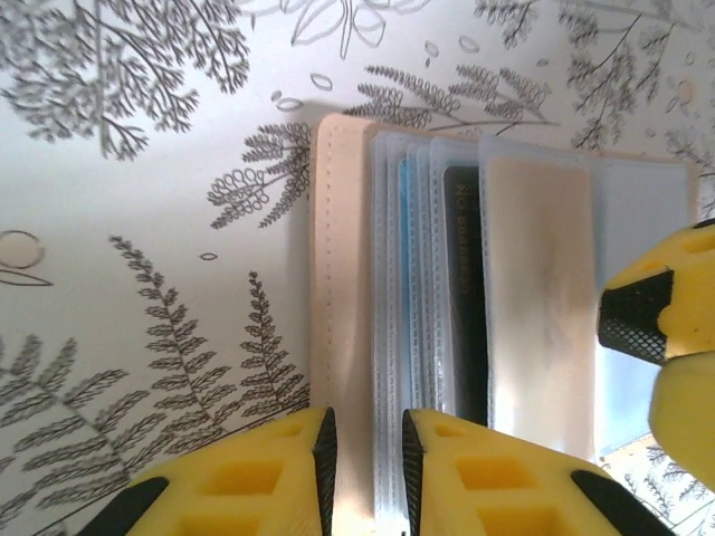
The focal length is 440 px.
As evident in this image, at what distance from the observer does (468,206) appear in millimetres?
103

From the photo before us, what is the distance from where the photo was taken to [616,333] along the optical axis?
4.12 inches

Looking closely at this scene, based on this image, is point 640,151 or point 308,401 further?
point 640,151

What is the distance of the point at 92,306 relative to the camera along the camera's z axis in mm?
85

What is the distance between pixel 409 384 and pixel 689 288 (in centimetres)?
6.6

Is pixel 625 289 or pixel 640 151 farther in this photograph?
pixel 640 151

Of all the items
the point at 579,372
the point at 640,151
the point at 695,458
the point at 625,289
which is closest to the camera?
the point at 695,458

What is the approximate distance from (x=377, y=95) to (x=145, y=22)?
0.053m

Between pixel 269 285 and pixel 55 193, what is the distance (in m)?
0.045

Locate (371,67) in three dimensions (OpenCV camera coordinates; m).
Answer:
(0.003, -0.051, 0.110)

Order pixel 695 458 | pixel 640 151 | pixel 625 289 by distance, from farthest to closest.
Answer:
pixel 640 151
pixel 625 289
pixel 695 458

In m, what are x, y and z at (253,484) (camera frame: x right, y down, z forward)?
(-0.018, 0.035, 0.071)

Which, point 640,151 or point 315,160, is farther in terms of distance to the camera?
point 640,151

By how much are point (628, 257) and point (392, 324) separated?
0.086 metres

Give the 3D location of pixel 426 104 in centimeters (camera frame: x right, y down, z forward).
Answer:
(1.7, -4.4, 11.7)

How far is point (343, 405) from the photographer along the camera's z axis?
0.105 m

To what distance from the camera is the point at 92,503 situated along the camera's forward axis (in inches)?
3.38

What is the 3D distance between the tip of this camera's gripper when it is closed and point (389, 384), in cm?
1.4

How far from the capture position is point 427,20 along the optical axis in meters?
0.116

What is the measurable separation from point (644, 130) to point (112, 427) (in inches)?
7.47

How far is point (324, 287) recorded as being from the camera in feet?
0.344

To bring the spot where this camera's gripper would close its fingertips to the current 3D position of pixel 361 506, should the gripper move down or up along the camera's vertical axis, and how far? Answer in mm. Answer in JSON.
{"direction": "down", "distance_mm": 25}

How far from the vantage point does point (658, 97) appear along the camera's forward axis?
16.2cm

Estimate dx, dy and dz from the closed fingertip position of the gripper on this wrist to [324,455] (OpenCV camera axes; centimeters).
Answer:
(-0.9, 0.2, -1.0)

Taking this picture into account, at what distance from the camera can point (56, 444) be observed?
83 millimetres

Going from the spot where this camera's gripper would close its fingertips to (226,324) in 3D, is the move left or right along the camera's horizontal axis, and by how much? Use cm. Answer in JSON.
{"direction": "left", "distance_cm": 3.2}

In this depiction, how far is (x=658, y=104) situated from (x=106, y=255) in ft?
0.621
